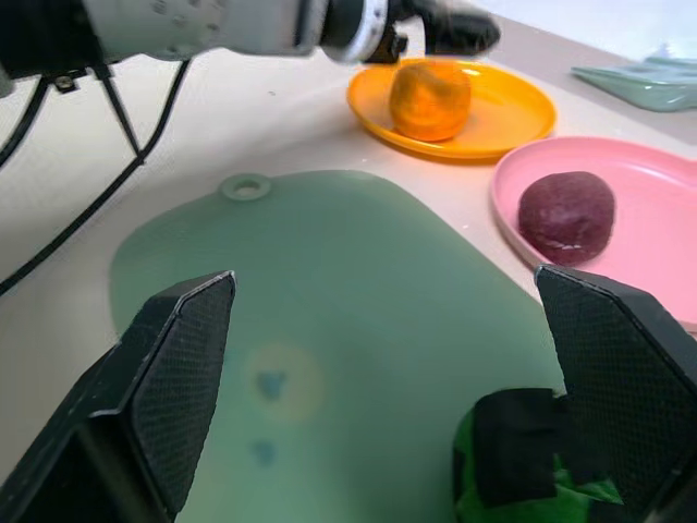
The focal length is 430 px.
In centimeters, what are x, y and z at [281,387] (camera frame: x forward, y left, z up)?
(20.8, 3.0, -6.1)

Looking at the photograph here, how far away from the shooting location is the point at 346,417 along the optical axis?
0.650 ft

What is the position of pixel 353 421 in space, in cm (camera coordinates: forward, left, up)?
(19.7, -0.5, -7.4)

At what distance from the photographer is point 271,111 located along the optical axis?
43.1cm

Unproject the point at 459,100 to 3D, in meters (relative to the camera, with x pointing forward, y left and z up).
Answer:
(0.371, -0.100, 0.138)

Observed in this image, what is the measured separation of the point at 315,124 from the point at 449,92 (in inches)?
5.04

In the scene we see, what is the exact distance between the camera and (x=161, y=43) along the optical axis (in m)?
0.203

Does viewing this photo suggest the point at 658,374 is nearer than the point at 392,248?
Yes

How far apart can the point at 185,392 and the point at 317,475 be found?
0.422ft

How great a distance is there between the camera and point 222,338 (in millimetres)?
92

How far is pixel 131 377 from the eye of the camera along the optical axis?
58mm

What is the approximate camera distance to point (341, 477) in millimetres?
178

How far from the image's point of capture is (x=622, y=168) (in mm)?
357

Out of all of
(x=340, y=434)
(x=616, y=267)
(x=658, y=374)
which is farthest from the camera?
(x=616, y=267)

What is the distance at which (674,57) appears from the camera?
547mm

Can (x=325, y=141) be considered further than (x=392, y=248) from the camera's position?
Yes

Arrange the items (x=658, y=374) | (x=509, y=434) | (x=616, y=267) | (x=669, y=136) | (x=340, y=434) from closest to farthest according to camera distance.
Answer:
(x=658, y=374), (x=509, y=434), (x=340, y=434), (x=616, y=267), (x=669, y=136)

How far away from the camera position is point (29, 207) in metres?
0.301

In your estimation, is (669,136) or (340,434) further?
(669,136)

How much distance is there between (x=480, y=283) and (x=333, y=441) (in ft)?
0.440

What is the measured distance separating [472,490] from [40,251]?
27.6 cm

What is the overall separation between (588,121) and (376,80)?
231 mm

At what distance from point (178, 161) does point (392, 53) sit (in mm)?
189
